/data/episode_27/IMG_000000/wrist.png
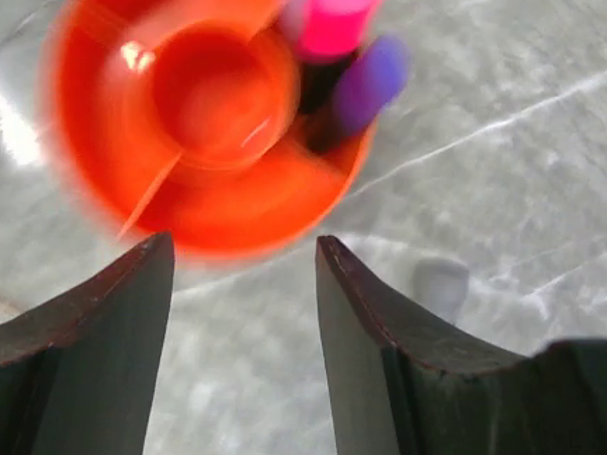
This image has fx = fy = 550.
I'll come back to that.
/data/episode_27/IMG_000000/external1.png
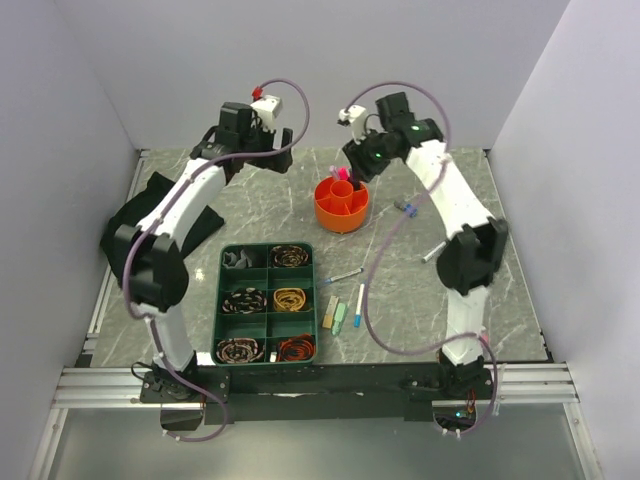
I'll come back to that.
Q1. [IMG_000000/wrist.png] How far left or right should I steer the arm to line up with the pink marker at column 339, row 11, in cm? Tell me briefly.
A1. Maybe 4 cm to the right.

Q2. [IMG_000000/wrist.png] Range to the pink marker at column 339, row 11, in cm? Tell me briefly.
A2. Roughly 22 cm from the viewpoint.

